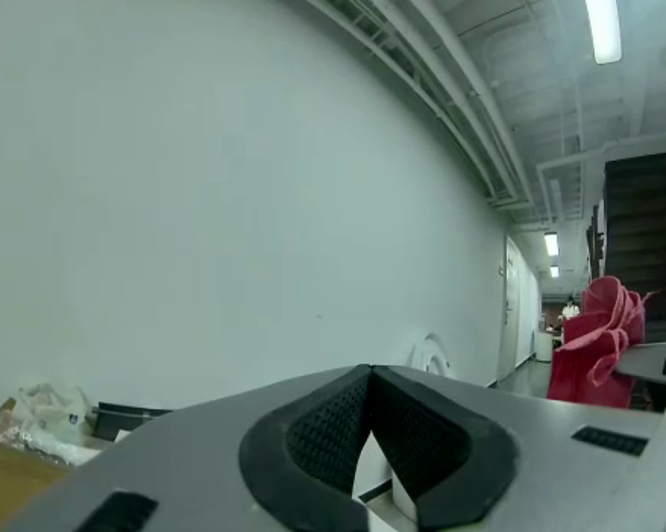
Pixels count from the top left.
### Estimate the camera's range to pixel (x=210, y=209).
0.672 m

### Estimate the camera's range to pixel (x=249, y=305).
0.737 m

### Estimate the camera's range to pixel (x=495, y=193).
2.009 m

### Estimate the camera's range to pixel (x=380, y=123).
1.143 m

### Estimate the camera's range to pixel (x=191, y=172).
0.635 m

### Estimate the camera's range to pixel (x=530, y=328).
3.005 m

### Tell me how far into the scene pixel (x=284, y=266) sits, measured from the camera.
0.814 m

